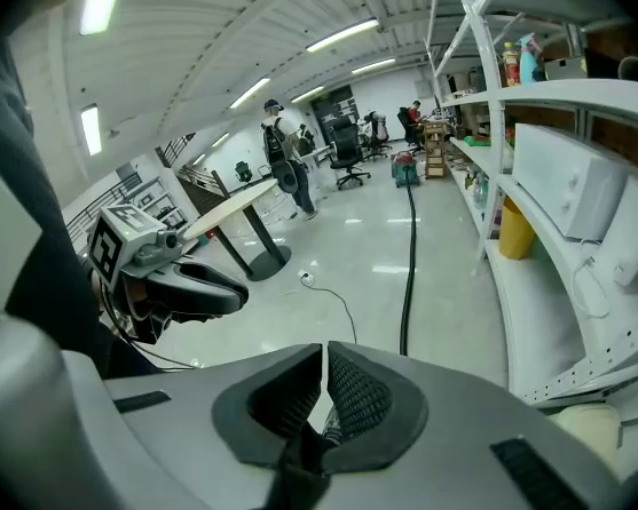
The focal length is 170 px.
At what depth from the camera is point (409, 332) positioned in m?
0.848

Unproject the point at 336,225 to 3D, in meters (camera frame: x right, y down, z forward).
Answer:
(0.202, -0.347, 2.033)

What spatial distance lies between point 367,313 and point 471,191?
154.2 centimetres

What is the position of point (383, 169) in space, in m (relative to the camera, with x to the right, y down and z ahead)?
(1.277, -1.726, 3.171)

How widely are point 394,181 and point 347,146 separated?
1.082m

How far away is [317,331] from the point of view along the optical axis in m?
1.078

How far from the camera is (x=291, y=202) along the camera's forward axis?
11.220 ft

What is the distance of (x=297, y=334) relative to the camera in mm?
1110

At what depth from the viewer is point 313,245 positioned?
1.899m

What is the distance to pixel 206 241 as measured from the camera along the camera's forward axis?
12.112ft

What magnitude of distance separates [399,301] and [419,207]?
1239mm

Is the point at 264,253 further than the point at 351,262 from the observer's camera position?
Yes

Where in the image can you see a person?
(283, 162)

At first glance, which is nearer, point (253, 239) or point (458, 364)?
point (458, 364)

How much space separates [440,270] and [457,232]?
484 mm

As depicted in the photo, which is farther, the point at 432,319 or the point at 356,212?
the point at 356,212

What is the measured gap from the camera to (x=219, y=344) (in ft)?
4.142

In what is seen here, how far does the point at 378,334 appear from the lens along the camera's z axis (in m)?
0.911
